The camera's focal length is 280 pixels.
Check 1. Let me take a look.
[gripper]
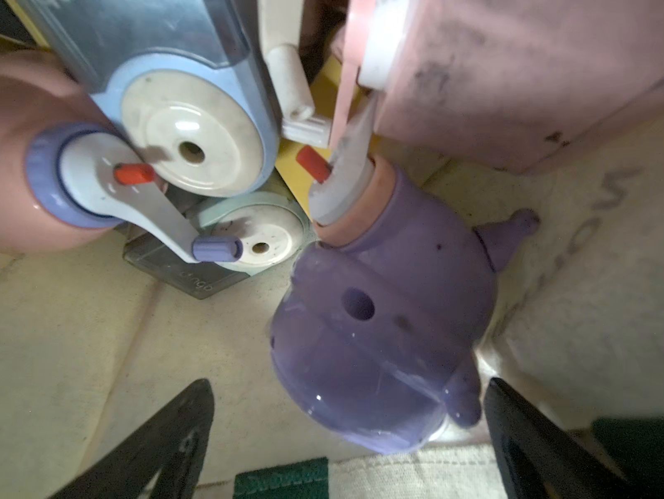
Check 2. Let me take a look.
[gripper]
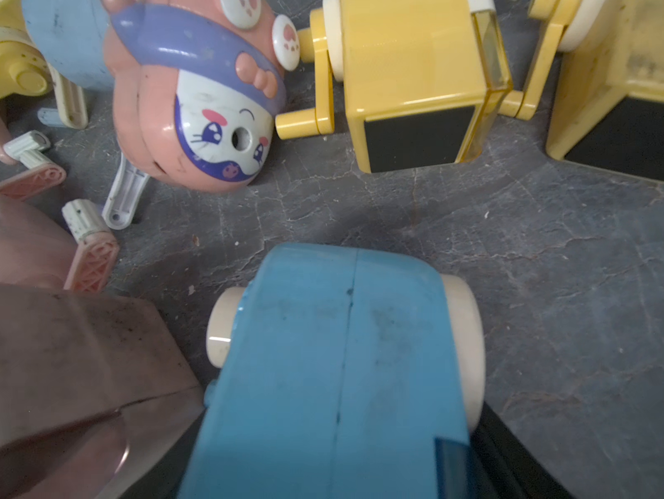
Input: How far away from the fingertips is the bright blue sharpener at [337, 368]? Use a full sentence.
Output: The gap from the gripper tips to the bright blue sharpener at [337, 368] is around 4.1 cm.
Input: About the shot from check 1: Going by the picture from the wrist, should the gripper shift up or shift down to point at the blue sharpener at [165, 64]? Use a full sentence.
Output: The gripper, to aim squarely at the blue sharpener at [165, 64], must move in the image up.
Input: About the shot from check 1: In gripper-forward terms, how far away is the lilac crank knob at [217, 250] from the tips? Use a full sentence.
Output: The gripper's remaining advance to be level with the lilac crank knob at [217, 250] is 5.3 cm.
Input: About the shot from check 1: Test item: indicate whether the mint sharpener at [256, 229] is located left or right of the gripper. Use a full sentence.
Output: The mint sharpener at [256, 229] is positioned to the gripper's left.
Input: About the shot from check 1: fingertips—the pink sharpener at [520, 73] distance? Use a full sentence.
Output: The gap from the gripper tips to the pink sharpener at [520, 73] is around 10.0 cm.
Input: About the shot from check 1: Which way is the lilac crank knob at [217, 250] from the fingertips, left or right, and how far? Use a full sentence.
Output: I need to move sideways to line up with the lilac crank knob at [217, 250], and the move is 6.4 cm to the left.
